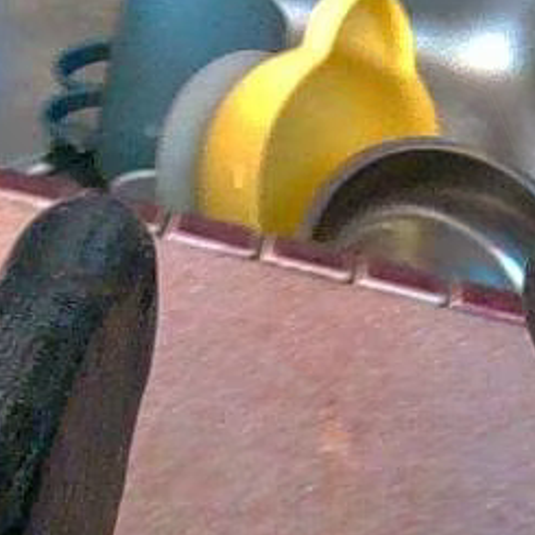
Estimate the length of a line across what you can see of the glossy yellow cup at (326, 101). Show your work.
True span ~ 10.5 cm
Endpoints: (199, 191), (411, 42)
Apparent span = sqrt((411 - 199)**2 + (191 - 42)**2) = 259 px
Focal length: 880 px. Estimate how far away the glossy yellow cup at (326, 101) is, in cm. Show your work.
Distance from the camera = focal length * true span / apparent span = 880 * 10.5 / 259 = 35.7 cm
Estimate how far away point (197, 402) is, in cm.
14.7
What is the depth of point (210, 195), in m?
0.324
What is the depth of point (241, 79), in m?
0.335
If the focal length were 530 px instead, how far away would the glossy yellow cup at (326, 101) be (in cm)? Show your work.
Distance from the camera = focal length * true span / apparent span = 530 * 10.5 / 259 = 21.5 cm
